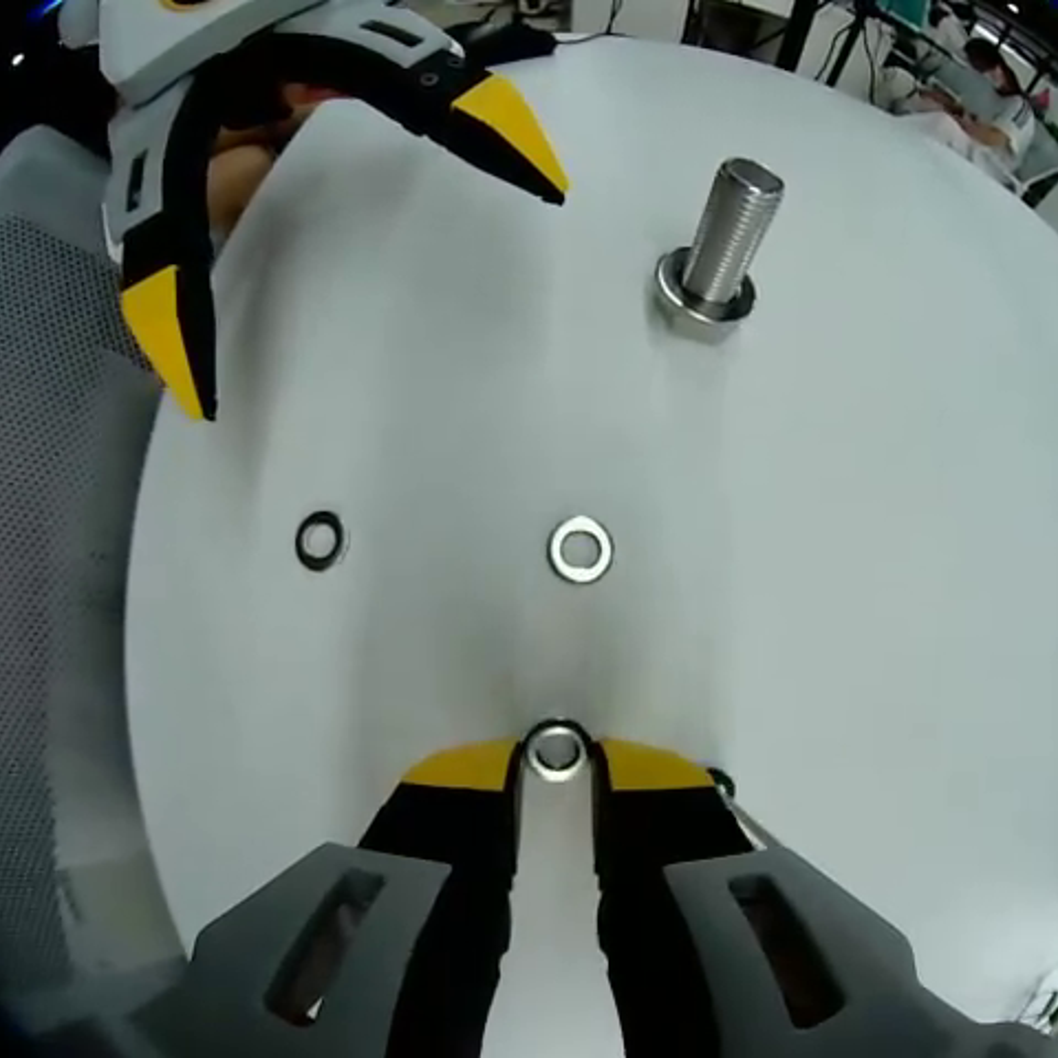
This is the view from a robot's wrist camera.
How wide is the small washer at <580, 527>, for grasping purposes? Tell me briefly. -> Maybe 0.018 m.
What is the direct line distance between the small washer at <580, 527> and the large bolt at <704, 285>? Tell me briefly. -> Estimated: 0.089 m.
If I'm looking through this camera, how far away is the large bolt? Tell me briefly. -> It's 0.128 m away.
